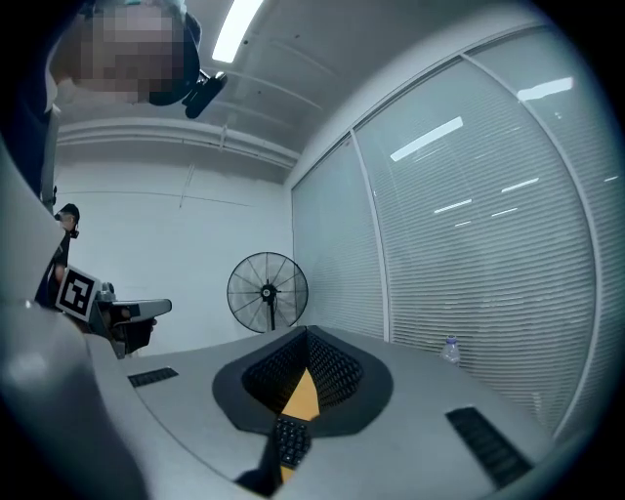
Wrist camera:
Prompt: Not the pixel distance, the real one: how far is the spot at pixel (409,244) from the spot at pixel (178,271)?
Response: About 1804 millimeters

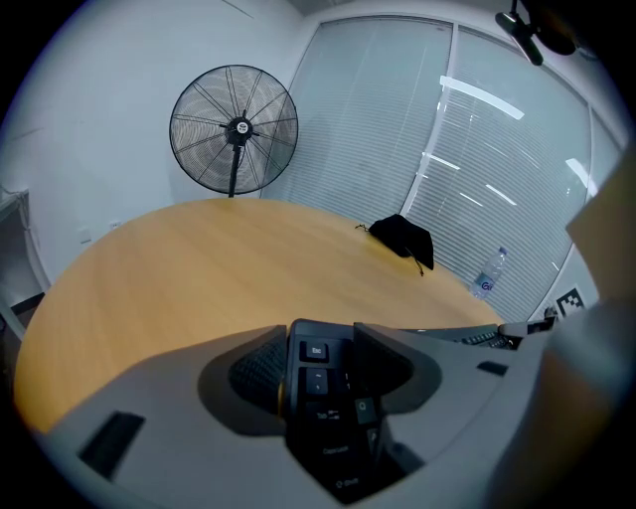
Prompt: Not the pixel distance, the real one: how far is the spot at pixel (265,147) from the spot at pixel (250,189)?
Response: About 265 millimeters

